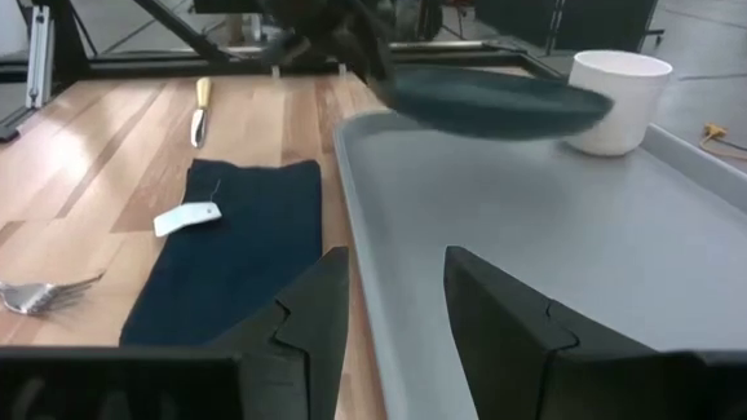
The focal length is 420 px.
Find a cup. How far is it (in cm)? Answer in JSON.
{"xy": [623, 75], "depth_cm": 38.5}
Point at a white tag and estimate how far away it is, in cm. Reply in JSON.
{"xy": [198, 212], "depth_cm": 33.1}
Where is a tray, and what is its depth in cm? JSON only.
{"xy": [630, 233], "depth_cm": 33.5}
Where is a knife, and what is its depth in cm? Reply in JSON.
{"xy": [204, 84], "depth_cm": 59.5}
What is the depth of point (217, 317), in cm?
25.6
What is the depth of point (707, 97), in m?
3.391
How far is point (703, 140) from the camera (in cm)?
278.5
